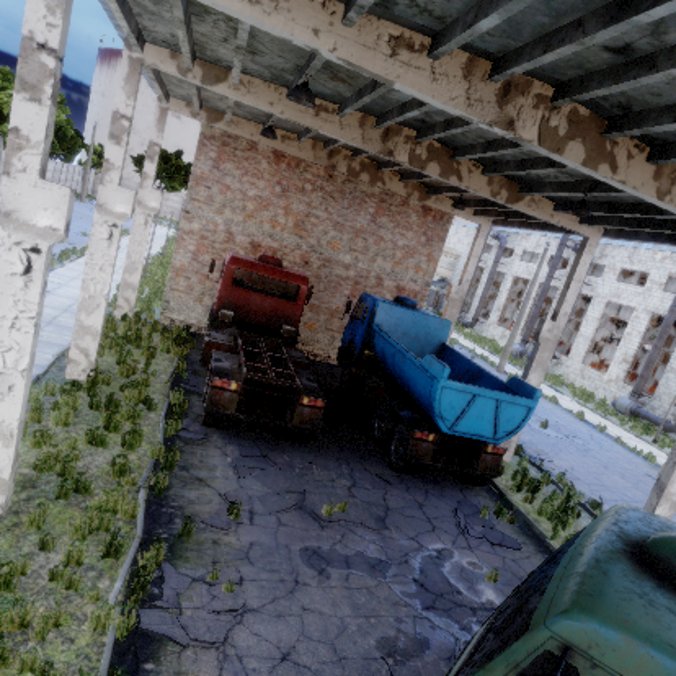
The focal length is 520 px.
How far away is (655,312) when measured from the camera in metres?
34.2

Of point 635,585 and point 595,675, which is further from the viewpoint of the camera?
point 635,585

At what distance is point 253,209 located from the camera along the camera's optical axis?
2095cm

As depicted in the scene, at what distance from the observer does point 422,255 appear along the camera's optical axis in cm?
2283

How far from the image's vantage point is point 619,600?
126 inches

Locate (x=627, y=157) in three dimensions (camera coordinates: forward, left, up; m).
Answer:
(8.68, -4.86, 2.98)

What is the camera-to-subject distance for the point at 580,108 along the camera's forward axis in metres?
8.30

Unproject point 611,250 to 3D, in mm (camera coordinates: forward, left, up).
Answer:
(39585, -21156, 6615)

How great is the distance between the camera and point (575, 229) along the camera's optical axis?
15.5m

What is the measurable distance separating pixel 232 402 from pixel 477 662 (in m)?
9.29

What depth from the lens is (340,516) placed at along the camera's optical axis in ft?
34.1

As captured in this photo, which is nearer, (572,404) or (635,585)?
(635,585)

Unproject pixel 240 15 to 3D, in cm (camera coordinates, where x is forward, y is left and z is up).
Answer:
(717, 122, 413)

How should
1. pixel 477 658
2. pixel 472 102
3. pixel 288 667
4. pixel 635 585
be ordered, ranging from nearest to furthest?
pixel 635 585 < pixel 477 658 < pixel 288 667 < pixel 472 102

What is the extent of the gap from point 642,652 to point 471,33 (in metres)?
6.55

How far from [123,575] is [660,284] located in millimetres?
37452

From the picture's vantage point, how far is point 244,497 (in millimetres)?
10167

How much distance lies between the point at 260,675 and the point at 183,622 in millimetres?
1239

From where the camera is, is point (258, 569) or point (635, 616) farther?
point (258, 569)

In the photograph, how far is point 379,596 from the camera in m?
8.36

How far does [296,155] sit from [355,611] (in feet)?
54.1

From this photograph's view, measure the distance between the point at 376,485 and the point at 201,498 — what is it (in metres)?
4.41

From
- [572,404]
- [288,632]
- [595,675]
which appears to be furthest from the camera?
[572,404]
